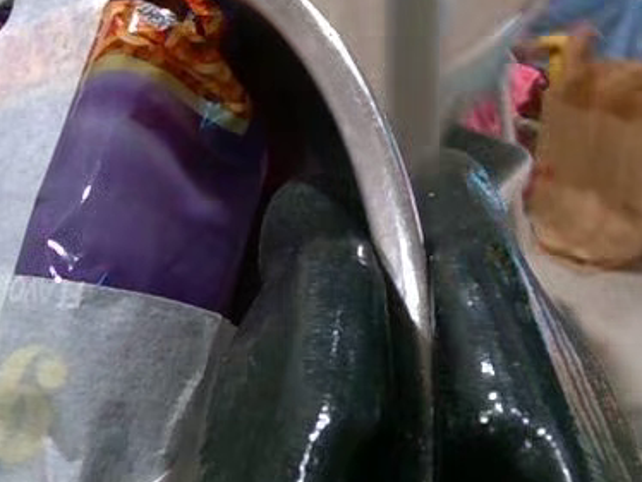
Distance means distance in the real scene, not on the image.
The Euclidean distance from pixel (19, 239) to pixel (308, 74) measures 0.047 meters.
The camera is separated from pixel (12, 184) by 0.102 meters.
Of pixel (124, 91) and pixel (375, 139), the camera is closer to pixel (375, 139).
